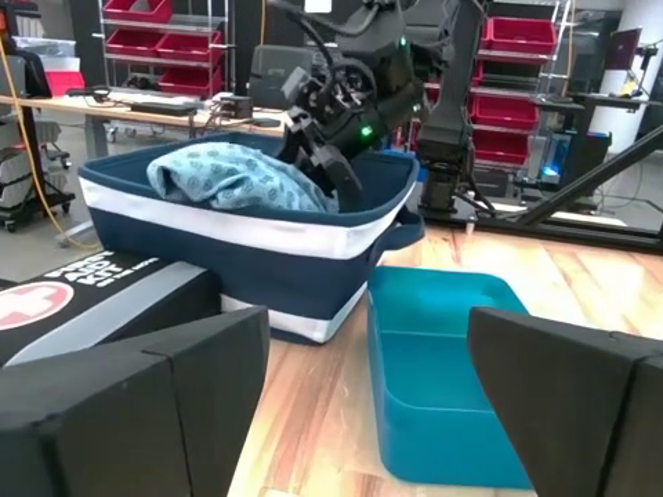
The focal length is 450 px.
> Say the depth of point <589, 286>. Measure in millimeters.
566 mm
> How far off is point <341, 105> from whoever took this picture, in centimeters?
45.5 cm
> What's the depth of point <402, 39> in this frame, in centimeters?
41.8 cm
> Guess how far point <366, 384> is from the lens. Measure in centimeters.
36.3 cm
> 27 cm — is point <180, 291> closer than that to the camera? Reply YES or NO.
NO
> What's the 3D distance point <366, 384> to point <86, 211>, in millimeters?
2810 mm
